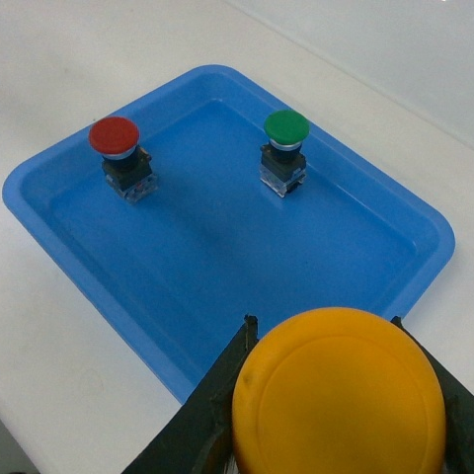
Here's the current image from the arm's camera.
Estimate the red button located at <114, 135>'s real width, not how big it looks in the image. Tell me briefly.
The real width of the red button located at <114, 135> is roughly 3.8 centimeters.
Would you mind estimating how wide the green button located at <286, 127> is? Tell me briefly.
The green button located at <286, 127> is approximately 3.8 centimeters in width.
